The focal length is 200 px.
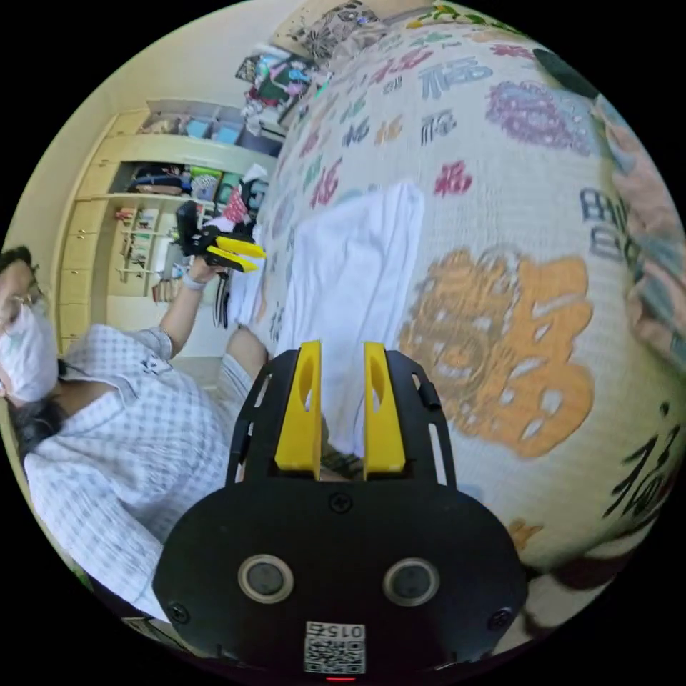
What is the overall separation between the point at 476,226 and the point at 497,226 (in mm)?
20

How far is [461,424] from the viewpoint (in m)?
0.144

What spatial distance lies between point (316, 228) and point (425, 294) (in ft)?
0.893

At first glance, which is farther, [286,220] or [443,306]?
[286,220]

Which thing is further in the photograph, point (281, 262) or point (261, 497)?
point (281, 262)

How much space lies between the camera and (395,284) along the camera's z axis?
0.669 feet

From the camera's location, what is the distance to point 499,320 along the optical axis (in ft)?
0.408

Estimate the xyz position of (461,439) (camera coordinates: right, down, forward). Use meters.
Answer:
(0.103, 0.077, 0.142)

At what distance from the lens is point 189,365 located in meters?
2.339

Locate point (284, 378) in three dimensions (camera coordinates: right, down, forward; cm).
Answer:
(-2.6, 1.4, 9.1)

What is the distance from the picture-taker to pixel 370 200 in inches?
9.10

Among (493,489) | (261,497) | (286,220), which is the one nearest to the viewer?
(261,497)

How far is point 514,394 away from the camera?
4.43 inches

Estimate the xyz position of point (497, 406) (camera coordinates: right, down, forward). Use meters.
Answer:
(0.121, 0.044, 0.122)

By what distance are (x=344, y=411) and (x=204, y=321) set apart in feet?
9.704

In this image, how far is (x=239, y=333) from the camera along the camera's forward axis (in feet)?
2.201

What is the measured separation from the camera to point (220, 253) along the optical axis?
328mm

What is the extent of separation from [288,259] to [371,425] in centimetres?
46.3

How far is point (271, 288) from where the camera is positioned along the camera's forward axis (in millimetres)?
534

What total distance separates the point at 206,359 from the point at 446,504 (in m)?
3.250

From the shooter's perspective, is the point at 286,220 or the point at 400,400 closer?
the point at 400,400

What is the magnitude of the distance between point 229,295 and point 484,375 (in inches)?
26.73

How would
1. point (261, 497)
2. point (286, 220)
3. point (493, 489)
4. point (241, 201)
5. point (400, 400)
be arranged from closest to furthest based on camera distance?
point (261, 497), point (400, 400), point (493, 489), point (286, 220), point (241, 201)
